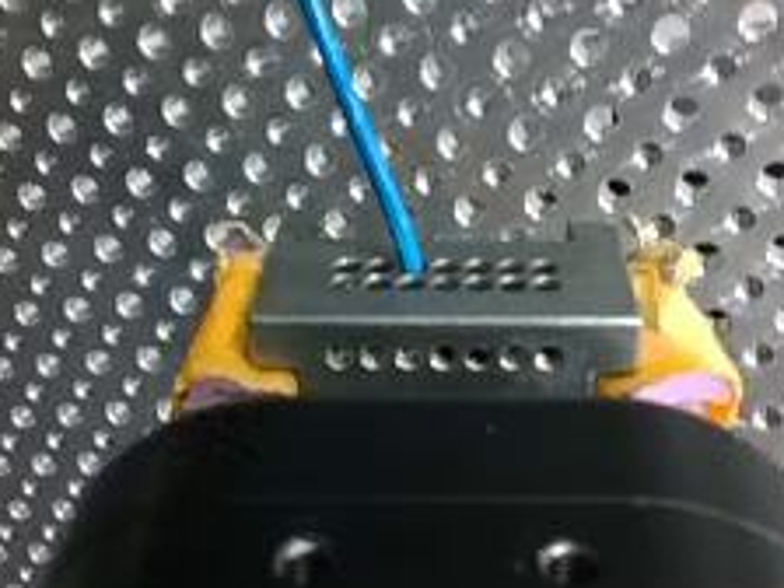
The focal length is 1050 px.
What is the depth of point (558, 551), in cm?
7.4
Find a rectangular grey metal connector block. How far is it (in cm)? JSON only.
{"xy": [512, 323], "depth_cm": 11.0}
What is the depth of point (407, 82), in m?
0.279
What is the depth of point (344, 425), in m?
0.086
